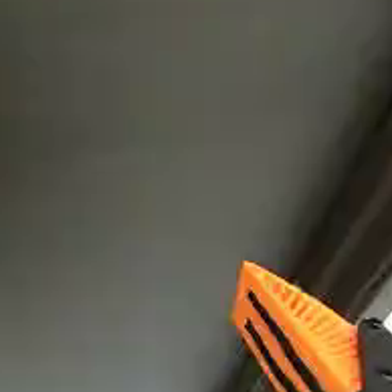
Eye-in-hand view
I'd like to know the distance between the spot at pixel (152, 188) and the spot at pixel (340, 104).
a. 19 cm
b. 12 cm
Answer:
a. 19 cm
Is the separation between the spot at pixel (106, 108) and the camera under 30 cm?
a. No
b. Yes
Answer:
a. No
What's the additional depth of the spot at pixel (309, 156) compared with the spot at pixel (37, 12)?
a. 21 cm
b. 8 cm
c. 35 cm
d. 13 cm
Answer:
a. 21 cm
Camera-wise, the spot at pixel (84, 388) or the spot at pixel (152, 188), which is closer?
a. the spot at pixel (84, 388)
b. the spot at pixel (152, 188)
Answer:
b. the spot at pixel (152, 188)
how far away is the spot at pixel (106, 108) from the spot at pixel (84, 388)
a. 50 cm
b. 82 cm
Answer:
a. 50 cm
